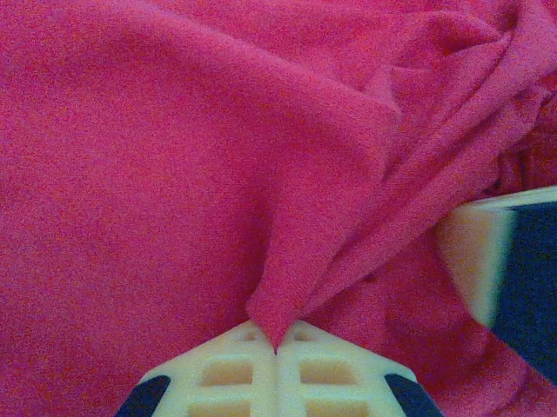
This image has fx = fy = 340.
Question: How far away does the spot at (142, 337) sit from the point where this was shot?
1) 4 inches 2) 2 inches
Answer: 1) 4 inches

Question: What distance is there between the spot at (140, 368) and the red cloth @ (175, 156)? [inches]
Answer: 3 inches

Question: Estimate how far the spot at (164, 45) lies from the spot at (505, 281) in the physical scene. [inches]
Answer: 5 inches

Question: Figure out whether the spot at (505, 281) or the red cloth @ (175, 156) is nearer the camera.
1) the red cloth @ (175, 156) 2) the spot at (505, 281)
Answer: 2) the spot at (505, 281)

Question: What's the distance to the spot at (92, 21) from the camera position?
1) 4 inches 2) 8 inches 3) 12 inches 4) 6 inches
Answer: 1) 4 inches

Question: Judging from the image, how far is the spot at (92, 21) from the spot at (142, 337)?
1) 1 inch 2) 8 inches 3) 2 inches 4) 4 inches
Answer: 4) 4 inches

